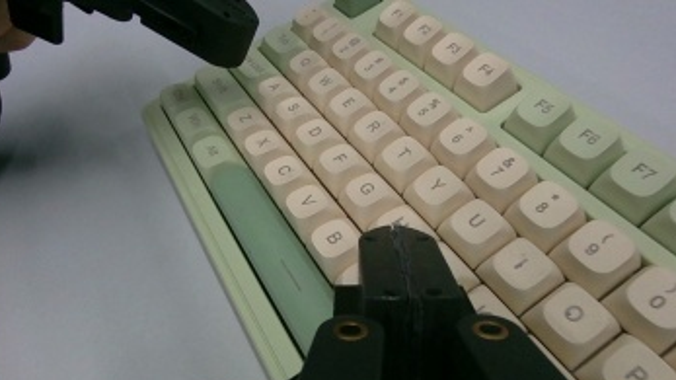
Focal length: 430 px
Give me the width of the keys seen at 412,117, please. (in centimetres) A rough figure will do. About 2cm, judging by the image.
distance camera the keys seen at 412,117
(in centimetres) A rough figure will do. Estimated at 16cm.
